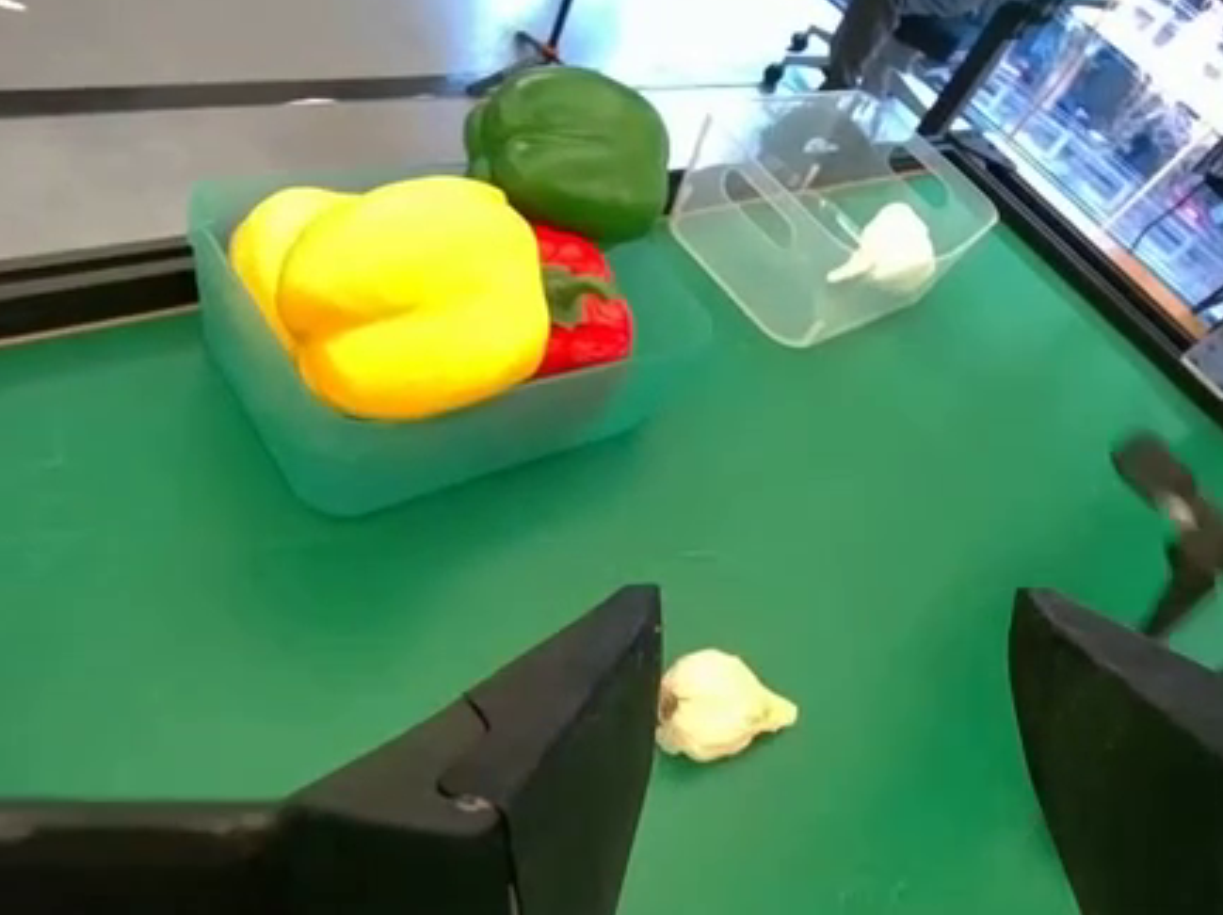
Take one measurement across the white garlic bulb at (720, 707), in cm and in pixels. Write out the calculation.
Physical size ≈ 4.0 cm
Edge pixels: (685, 751), (750, 670)
Apparent size = sqrt((750 - 685)^2 + (751 - 670)^2) = 104 px
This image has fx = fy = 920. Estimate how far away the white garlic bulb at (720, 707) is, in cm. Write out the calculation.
Distance from the camera = focal length * physical size / apparent size = 920 * 4.0 / 104 = 35.4 cm
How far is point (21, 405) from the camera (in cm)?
32.0
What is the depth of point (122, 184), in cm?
150.5
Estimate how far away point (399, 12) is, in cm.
221.1
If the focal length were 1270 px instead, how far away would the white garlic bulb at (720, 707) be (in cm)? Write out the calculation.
Distance from the camera = focal length * physical size / apparent size = 1270 * 4.0 / 104 = 48.8 cm
